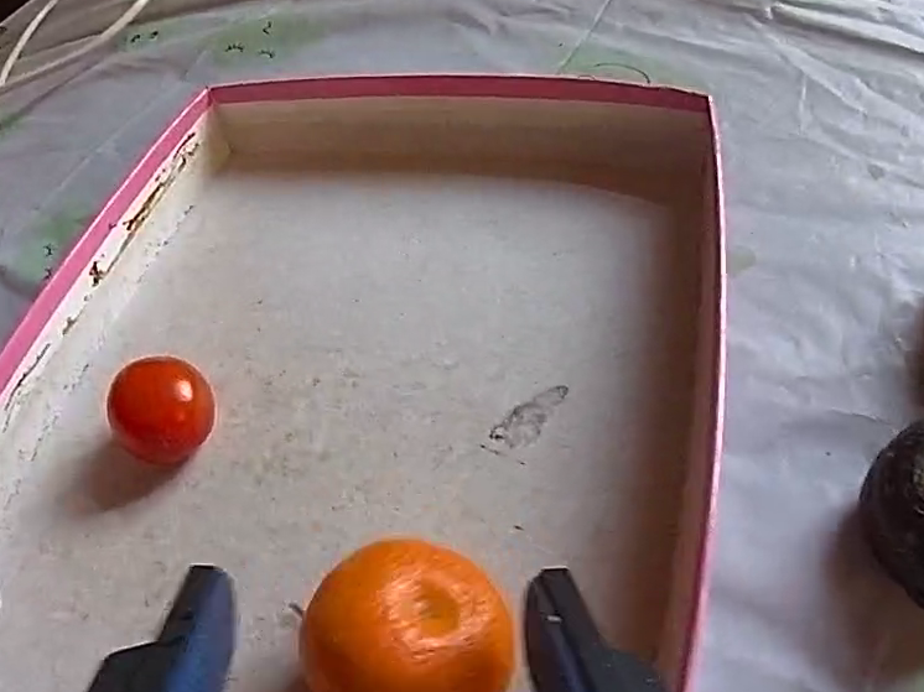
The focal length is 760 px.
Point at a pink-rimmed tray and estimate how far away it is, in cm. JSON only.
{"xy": [707, 389], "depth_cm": 15.8}
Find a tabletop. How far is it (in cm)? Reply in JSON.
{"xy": [878, 116], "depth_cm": 22.8}
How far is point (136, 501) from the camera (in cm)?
19.8
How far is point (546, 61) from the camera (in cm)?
29.0
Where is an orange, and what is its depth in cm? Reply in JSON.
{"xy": [408, 643], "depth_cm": 12.6}
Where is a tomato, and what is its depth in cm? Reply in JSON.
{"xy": [160, 410], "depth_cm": 18.7}
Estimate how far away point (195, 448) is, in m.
0.20
